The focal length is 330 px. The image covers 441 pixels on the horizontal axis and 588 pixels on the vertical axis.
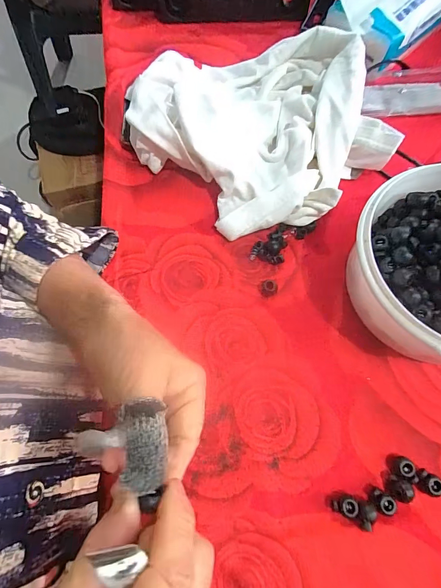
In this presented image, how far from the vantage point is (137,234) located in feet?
1.111

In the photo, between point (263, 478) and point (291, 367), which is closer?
point (263, 478)

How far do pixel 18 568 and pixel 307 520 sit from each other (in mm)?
188

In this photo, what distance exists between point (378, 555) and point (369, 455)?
64mm

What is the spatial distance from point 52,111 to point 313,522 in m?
0.885

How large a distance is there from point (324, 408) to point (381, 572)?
11.2 centimetres

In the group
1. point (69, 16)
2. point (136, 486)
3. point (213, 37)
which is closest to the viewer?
point (136, 486)

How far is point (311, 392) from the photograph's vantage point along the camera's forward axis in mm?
284

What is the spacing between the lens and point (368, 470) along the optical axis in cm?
26.1

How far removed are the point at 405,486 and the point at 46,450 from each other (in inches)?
10.01

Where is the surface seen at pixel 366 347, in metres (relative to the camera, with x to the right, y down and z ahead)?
(0.129, 0.047, 0.293)

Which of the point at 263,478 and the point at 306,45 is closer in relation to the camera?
the point at 263,478

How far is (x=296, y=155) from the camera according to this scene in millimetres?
324

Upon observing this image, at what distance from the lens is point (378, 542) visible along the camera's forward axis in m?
0.241

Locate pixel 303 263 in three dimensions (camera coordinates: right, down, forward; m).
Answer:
(0.082, -0.030, 0.327)

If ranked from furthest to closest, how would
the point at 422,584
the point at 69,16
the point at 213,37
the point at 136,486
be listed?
the point at 69,16
the point at 213,37
the point at 422,584
the point at 136,486

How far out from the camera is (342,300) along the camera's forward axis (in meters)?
0.310

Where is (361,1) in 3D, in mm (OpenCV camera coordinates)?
(157, -325, 370)

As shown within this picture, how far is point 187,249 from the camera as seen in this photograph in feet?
1.079

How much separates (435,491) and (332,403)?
0.090m

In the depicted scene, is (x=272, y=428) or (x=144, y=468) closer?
(x=144, y=468)

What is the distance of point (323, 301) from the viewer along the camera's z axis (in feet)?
1.023

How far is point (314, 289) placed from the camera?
1.039ft
